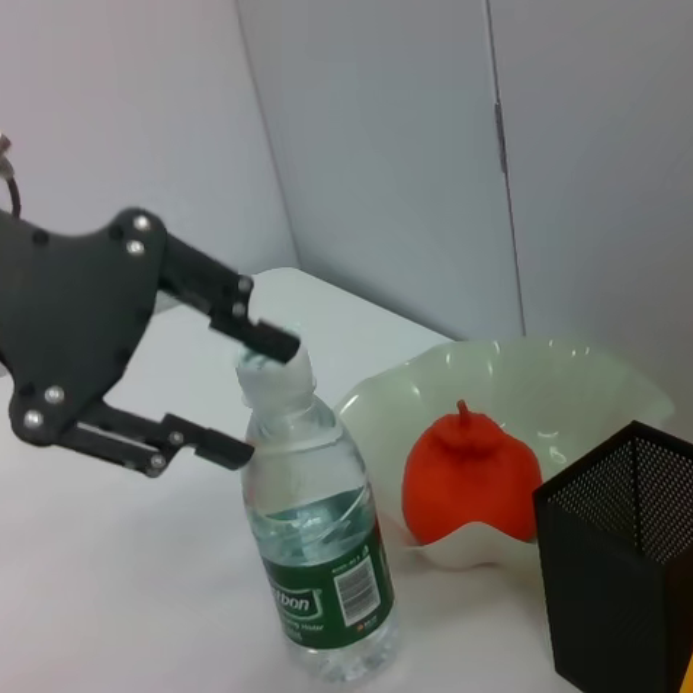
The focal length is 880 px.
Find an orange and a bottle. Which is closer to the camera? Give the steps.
Orange: pixel (459, 475), depth ≈ 50.5 cm
Bottle: pixel (318, 558), depth ≈ 41.2 cm
Compare the depths: 41.2 < 50.5
Answer: bottle
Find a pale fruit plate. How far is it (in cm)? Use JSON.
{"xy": [599, 377], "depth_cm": 58.0}
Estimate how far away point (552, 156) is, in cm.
56.9
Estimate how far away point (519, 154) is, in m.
0.596
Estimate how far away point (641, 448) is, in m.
0.424
